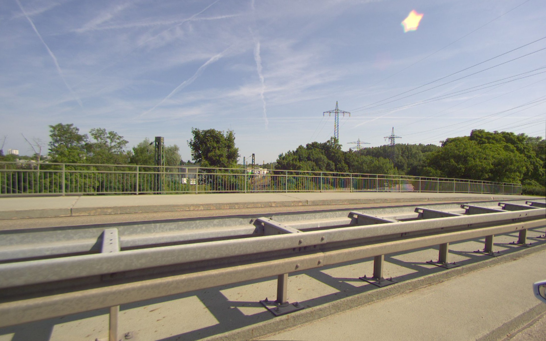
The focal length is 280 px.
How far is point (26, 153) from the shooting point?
43017mm

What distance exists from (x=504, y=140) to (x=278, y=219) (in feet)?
175

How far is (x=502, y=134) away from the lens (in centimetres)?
4598

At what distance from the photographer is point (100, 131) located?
4866cm

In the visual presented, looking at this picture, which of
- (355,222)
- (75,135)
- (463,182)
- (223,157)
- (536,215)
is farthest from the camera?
(75,135)

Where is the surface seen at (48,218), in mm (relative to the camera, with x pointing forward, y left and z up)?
(7354, 5962, -1156)

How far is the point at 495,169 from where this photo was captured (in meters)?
29.1

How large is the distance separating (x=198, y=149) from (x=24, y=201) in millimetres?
10952

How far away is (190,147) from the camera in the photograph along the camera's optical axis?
18827mm

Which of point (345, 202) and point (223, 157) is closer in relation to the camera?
point (345, 202)

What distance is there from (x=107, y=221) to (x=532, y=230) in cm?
1027

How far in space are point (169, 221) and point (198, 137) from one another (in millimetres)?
12149

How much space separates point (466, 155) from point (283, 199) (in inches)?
1042

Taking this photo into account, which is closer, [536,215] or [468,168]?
[536,215]

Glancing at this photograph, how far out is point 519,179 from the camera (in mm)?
43752

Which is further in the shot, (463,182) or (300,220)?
(463,182)

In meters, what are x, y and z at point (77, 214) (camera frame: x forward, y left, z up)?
(8.19, 5.78, -1.17)

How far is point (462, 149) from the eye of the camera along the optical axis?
98.0ft

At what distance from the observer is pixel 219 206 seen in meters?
10.5

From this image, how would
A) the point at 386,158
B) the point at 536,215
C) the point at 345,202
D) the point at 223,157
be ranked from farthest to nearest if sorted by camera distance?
the point at 386,158
the point at 223,157
the point at 345,202
the point at 536,215

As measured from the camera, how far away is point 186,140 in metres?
18.8

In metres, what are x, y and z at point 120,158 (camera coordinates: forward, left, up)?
(50.16, 27.66, 2.44)

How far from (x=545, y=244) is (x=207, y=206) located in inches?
360
